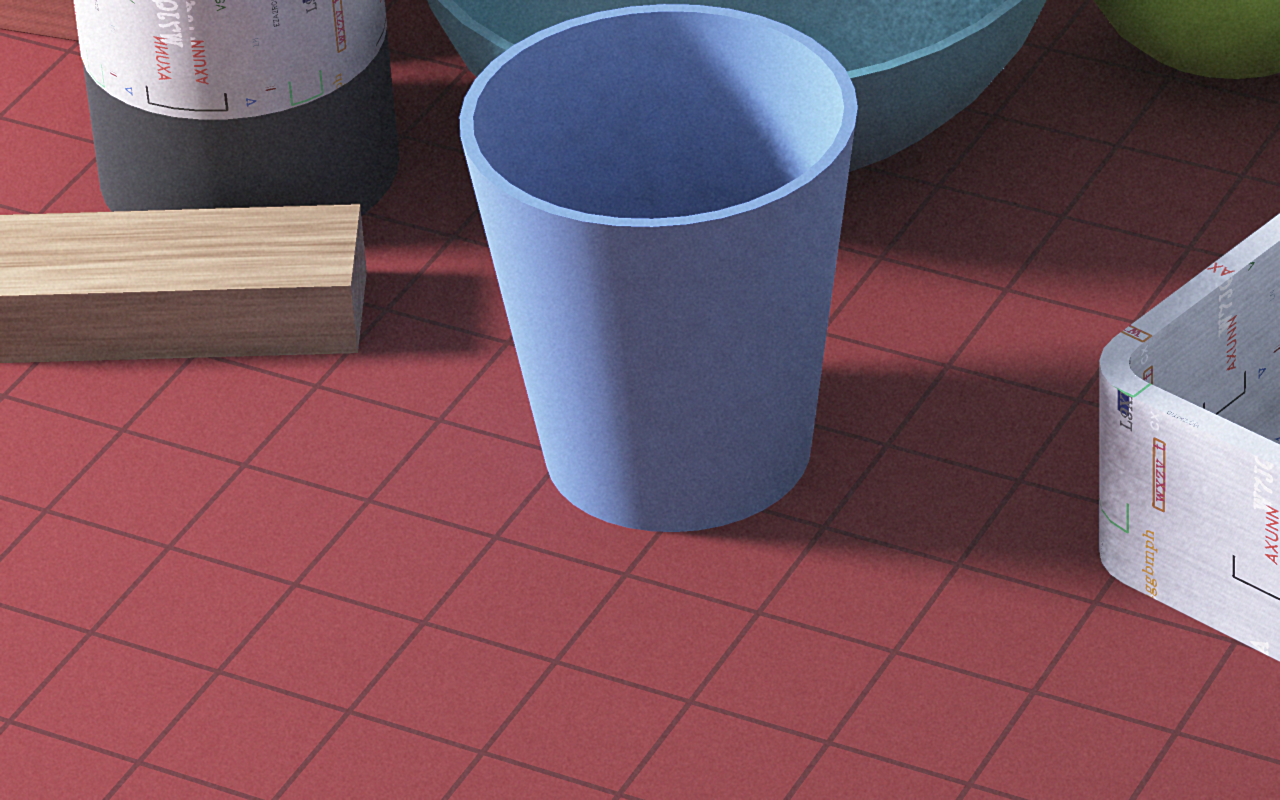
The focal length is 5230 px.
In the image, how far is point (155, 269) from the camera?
1254 millimetres

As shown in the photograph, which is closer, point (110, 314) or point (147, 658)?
point (147, 658)

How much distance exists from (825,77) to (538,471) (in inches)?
4.62

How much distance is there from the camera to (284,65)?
4.143ft

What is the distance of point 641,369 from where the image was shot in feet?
3.801

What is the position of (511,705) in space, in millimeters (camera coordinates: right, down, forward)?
(-28, 67, 1149)

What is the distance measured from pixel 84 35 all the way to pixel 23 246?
0.056 metres

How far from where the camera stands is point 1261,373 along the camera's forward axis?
1200mm

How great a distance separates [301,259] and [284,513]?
7.6 centimetres

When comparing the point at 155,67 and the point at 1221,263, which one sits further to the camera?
the point at 155,67

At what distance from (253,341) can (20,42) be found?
0.160 metres

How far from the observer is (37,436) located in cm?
123.6

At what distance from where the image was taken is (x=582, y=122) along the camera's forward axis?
3.950 feet

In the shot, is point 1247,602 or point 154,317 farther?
point 154,317

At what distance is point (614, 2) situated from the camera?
135.8cm

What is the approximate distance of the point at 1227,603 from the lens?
1.150m

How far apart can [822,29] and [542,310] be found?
21.8cm

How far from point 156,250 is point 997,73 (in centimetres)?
20.9

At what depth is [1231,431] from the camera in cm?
112.7

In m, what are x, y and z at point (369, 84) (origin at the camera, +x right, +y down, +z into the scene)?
(-0.067, -0.078, 1.287)

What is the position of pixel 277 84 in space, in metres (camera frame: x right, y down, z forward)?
(-0.088, -0.076, 1.265)
